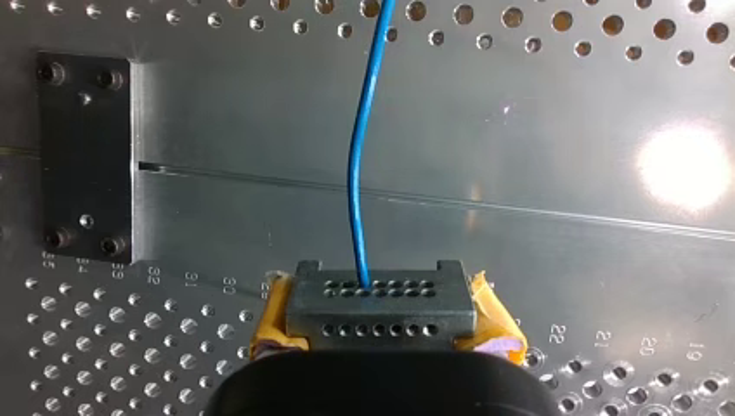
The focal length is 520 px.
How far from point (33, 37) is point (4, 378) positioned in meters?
0.188

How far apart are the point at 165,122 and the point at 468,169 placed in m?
0.144

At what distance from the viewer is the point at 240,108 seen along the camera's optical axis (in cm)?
24.3

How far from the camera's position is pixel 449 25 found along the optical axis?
222 millimetres

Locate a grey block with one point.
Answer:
(382,300)

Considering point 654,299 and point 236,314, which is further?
point 236,314

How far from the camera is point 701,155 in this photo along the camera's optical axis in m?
0.217

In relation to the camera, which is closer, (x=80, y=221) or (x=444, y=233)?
(x=444, y=233)

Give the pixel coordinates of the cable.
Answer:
(351,182)

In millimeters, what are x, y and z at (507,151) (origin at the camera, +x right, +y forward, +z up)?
(60, 229, 31)

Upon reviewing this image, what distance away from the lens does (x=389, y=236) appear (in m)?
0.245

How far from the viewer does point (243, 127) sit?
9.62 inches

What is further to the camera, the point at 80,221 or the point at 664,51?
the point at 80,221

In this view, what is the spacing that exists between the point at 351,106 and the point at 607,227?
0.125 meters

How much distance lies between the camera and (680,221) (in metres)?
0.224

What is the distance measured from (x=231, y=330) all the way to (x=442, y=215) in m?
0.123

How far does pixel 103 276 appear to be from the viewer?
0.891ft

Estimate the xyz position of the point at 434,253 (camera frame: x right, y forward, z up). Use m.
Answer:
(0.030, 0.243, -0.015)

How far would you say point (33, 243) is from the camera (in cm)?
27.4
